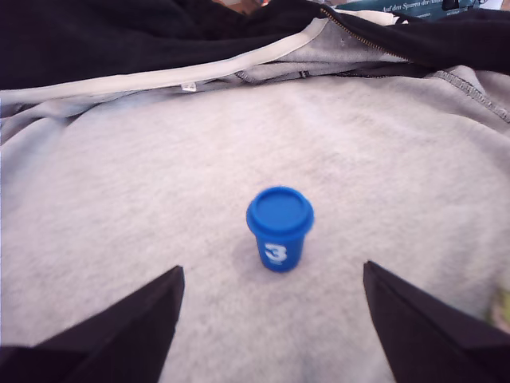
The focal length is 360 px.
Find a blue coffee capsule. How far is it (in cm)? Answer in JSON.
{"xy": [280, 227], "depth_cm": 17.5}
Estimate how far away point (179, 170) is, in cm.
27.4
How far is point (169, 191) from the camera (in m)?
0.257
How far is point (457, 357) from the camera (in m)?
0.077
